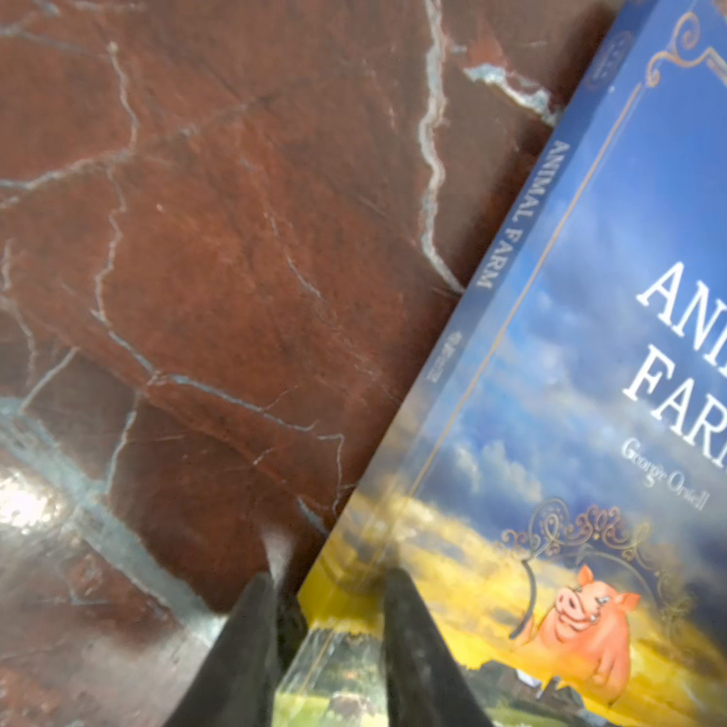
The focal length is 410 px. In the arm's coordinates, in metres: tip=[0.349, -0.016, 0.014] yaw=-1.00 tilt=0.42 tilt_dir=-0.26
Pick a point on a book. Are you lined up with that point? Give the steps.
Book: pixel (628, 483)
Where the gripper would land: (329, 590)
Error right in the picture ≈ 0.080 m
Error up in the picture ≈ 0.016 m
Picture right, in the arm's axes = (cos(yaw), sin(yaw)) = (cos(-1.00), sin(-1.00)) = (0.540, -0.841)
Picture up, in the arm's axes = (-sin(yaw), cos(yaw)) = (0.841, 0.540)
Move = error right * picture right + error up * picture up = 0.080 * (0.540, -0.841) + 0.016 * (0.841, 0.540) = (0.057, -0.059) m
Goal = tip + move = (0.349, -0.016) + (0.057, -0.059) = (0.406, -0.075) m
Distance to move = sqrt(0.057^2 + (-0.059)^2) = 0.082 m
Lined up (within 0.02 m)? 0.082 >= 0.02, so no
